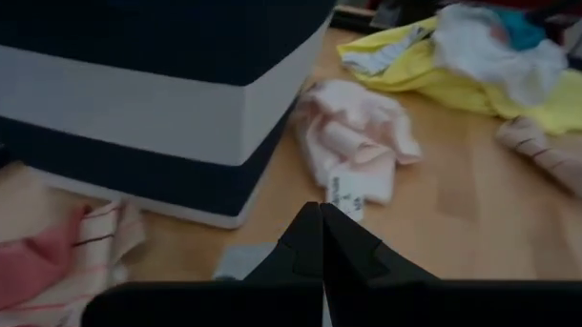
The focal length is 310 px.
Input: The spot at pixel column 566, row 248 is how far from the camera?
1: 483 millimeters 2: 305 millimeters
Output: 2: 305 millimeters
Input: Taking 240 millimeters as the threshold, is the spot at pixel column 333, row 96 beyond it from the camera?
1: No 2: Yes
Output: 2: Yes
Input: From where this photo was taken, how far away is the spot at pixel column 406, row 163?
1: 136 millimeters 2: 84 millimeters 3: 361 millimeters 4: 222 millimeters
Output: 3: 361 millimeters
